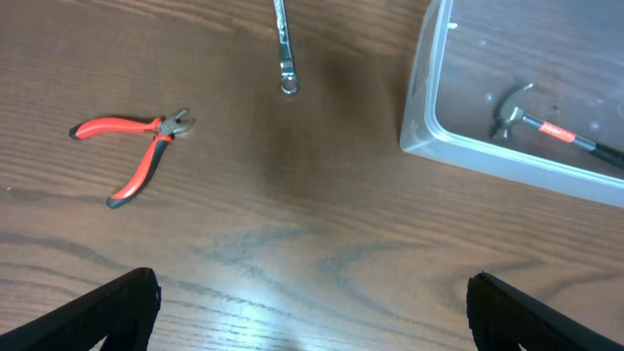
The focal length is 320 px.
**Measuring sideways from the small hammer at column 510, row 115, which edge of the frame, left or right, could a ruler reach only in the longest distance?
A: right
B: left**
B: left

**From which side of the photo should a sideways-moving cover start so that the small hammer at column 510, row 115 stays visible longer than the silver wrench at column 287, row 63, right or left?
A: left
B: right**
A: left

